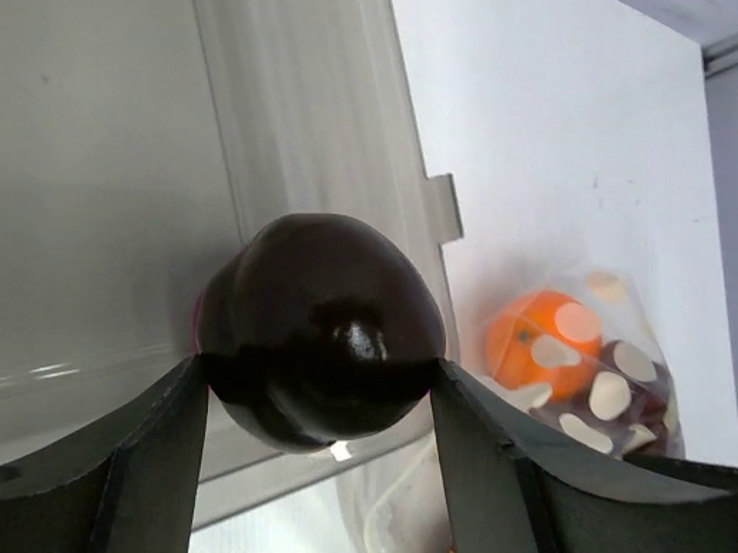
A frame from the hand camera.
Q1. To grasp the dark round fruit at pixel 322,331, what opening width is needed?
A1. Approx. 2.4 in.

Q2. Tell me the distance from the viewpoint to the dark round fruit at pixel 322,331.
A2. Approx. 5.0 in.

